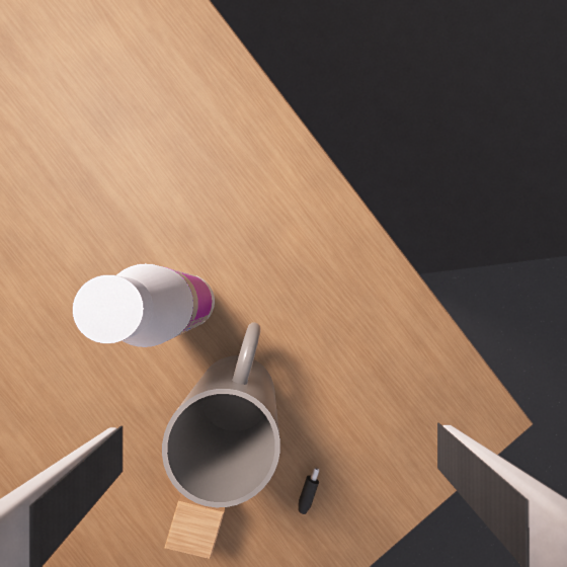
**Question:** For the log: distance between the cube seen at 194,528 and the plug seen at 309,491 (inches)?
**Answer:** 3.8

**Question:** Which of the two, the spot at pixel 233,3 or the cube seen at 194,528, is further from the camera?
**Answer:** spot at pixel 233,3

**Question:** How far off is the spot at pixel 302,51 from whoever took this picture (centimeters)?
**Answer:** 78.6

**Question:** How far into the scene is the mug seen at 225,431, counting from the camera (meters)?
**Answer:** 0.270

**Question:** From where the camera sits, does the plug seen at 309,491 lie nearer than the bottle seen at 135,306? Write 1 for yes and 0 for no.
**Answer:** 0

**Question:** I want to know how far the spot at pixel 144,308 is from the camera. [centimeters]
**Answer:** 13.9

